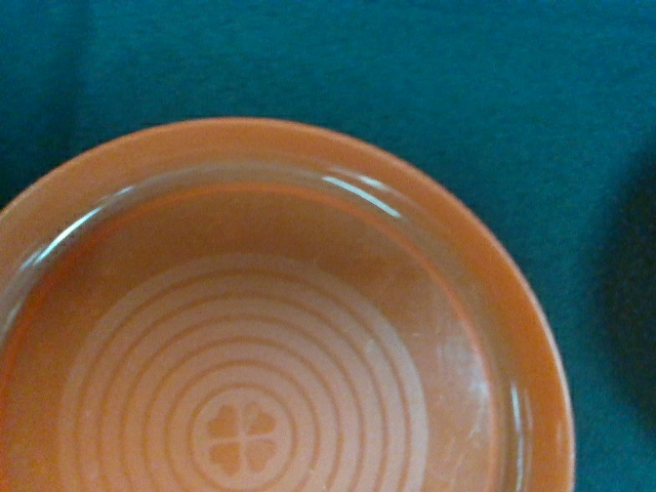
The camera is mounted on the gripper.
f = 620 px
i need the depth for the point at (x=293, y=428)
Roughly is fine. Don't use digits. nineteen centimetres
Is the plate near (x=256, y=337) less than 32 centimetres away from where the picture was taken? yes
What's the distance to the point at (x=208, y=33) from the camera position? Roughly is fine. Don't use digits. nineteen centimetres
